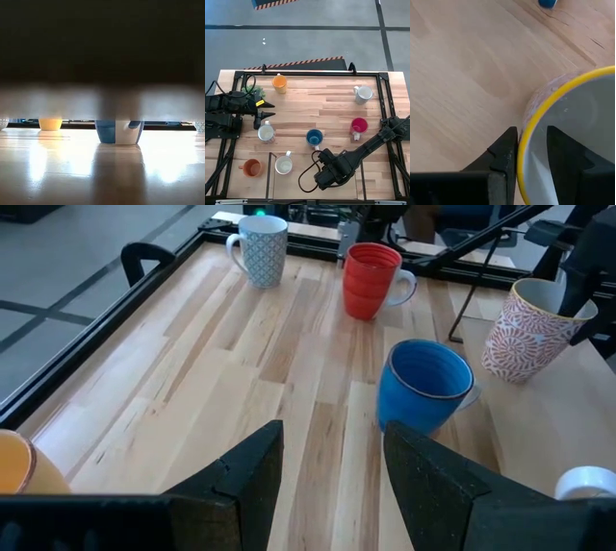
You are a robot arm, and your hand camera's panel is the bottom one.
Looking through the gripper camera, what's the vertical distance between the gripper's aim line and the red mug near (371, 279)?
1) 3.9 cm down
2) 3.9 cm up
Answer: 2
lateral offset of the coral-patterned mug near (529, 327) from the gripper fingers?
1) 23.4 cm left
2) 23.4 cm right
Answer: 2
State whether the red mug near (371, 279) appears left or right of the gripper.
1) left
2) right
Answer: 2
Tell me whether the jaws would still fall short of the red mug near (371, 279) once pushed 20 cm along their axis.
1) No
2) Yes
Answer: 2
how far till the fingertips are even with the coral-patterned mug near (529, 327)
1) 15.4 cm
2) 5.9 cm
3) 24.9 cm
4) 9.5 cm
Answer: 3
